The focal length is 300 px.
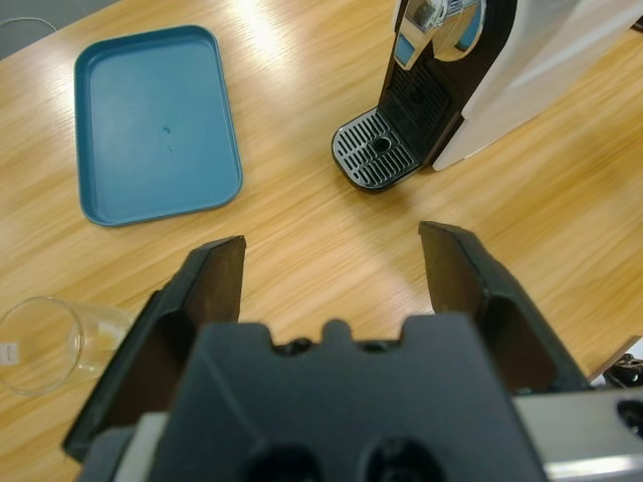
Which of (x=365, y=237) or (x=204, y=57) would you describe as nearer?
(x=365, y=237)

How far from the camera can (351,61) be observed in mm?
363

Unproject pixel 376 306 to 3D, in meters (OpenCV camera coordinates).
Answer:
(0.050, 0.048, 0.309)

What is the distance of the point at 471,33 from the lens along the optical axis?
18.1 centimetres

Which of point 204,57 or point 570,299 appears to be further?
point 204,57

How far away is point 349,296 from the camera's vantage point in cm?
31.0

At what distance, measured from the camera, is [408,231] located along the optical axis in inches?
12.83

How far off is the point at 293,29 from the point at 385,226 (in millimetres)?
274

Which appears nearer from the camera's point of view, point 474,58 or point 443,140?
point 474,58

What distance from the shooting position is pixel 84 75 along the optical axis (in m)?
0.34

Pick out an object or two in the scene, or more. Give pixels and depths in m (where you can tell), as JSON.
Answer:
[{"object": "teal plastic tray", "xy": [156, 121], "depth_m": 0.338}, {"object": "coffee machine", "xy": [472, 69], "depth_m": 0.200}, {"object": "small clear glass", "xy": [44, 342]}]

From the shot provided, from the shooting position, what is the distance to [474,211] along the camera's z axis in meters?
0.33

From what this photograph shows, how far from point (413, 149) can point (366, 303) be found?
17.0cm

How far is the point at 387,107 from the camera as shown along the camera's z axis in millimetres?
311

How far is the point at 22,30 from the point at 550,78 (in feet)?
6.54

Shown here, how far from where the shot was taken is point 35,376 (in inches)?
11.03

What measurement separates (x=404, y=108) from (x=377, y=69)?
4.45 inches

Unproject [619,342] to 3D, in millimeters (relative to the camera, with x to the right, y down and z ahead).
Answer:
(311, 88, 312)
